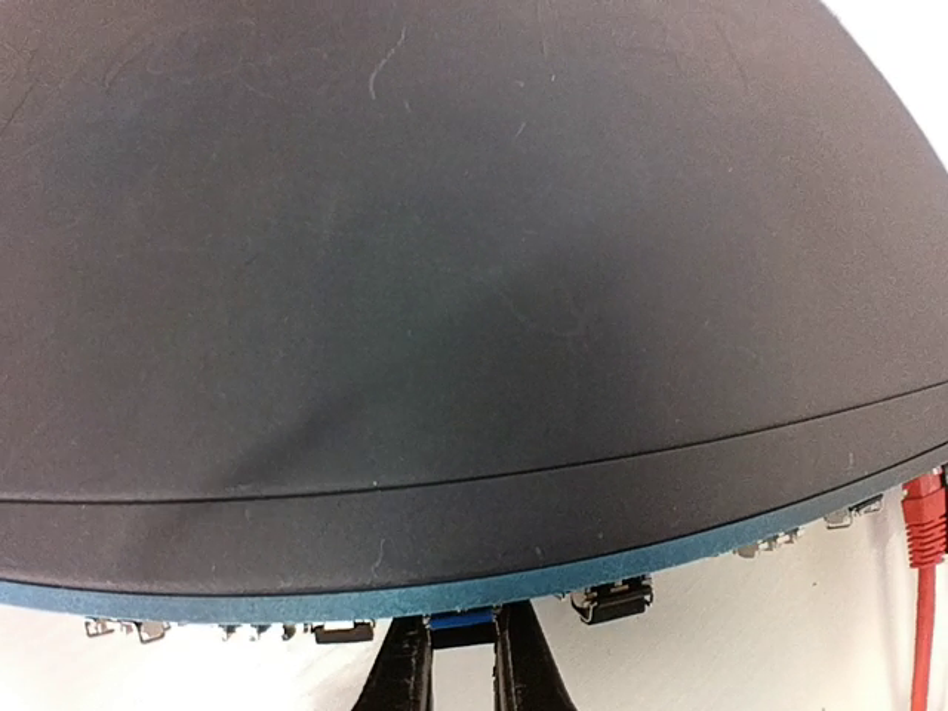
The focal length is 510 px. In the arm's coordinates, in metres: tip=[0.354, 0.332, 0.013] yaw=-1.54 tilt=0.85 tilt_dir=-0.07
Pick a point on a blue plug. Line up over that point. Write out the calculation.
Blue plug: pixel (459, 621)
Spot straight below the gripper: (460, 616)
Gap right in the picture: about -0.002 m
Gap up in the picture: about 0.001 m
Picture right, in the arm's axes = (cos(yaw), sin(yaw)) = (cos(-1.54), sin(-1.54)) = (0.031, -1.000)
Picture up, in the arm's axes = (-sin(yaw), cos(yaw)) = (1.000, 0.031)
Move = gap right * picture right + gap up * picture up = -0.002 * (0.031, -1.000) + 0.001 * (1.000, 0.031) = (0.001, 0.002) m
Target = tip + move = (0.354, 0.332) + (0.001, 0.002) = (0.355, 0.334) m
Length of the move = sqrt(0.001^2 + 0.002^2) = 0.002 m
Lined up to begin with (within 0.02 m)? 0.002 < 0.02, so yes
